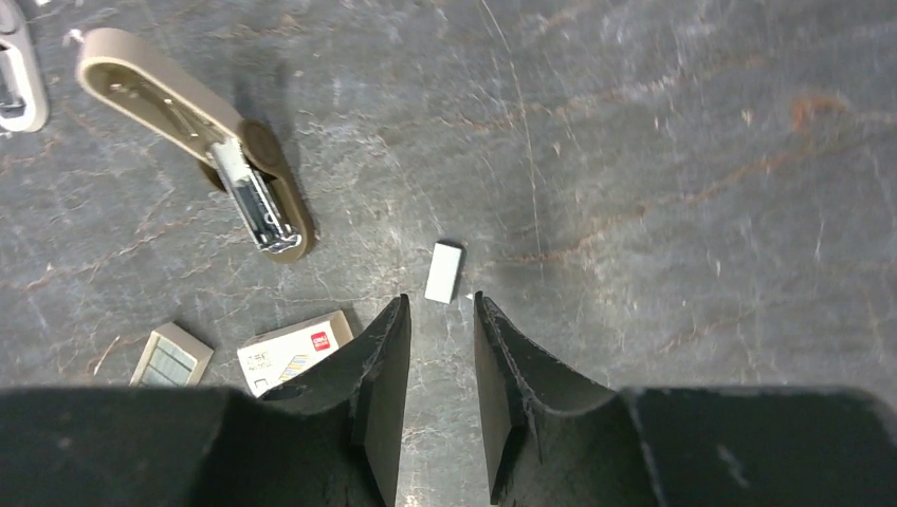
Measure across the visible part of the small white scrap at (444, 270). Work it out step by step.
Physical span ~ 2.6 cm
Opposite edges: (438, 301), (449, 245)
Span in pixels = sqrt((449 - 438)**2 + (301 - 245)**2) = 57 px
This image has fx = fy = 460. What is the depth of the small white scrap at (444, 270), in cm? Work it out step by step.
Distance = focal length * physical span / span in pixels = 460 * 2.6 / 57 = 21.0 cm
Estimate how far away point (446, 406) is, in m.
0.224
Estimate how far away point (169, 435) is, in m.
0.032
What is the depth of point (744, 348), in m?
0.191
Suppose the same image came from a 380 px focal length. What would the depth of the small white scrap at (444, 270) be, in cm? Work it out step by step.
Distance = focal length * physical span / span in pixels = 380 * 2.6 / 57 = 17.3 cm
